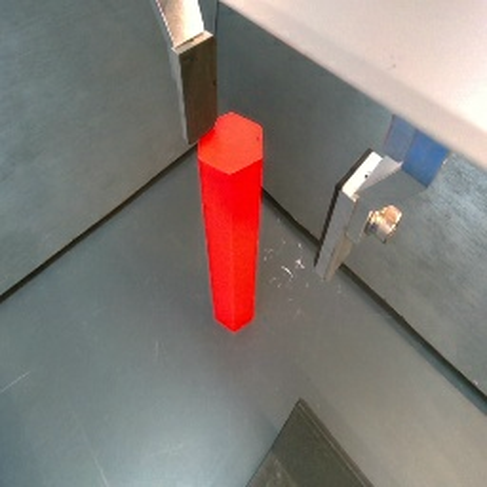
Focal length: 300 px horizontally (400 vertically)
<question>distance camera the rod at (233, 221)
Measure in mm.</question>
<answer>The rod at (233, 221) sits about 180 millimeters away.</answer>
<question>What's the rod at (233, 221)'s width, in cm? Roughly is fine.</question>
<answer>4 centimeters or so.</answer>
